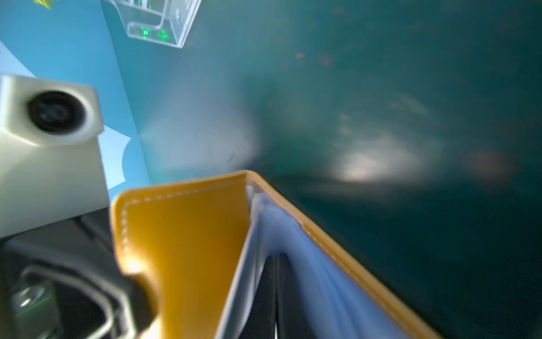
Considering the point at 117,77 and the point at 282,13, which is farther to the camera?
the point at 117,77

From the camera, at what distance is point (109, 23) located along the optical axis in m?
0.39

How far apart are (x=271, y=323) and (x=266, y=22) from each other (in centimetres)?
9.6

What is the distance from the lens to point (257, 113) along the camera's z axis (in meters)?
0.09

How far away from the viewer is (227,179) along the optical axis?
0.299 ft

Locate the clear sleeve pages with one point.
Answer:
(316, 263)

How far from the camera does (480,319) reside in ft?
0.15

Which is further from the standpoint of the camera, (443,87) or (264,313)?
(264,313)

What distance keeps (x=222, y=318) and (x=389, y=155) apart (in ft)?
0.28

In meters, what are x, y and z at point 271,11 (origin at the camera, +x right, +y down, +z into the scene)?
(0.000, -0.048, 0.068)

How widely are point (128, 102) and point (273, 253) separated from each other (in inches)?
23.67

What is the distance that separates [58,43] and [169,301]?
25.78 inches

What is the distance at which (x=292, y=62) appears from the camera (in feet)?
0.22

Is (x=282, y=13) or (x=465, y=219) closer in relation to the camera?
(x=465, y=219)

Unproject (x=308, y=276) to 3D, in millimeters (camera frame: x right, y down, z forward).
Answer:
(14, 45, 76)

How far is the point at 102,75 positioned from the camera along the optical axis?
1.625 feet

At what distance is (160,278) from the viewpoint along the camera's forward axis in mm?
70

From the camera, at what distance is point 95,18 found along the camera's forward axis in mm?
460
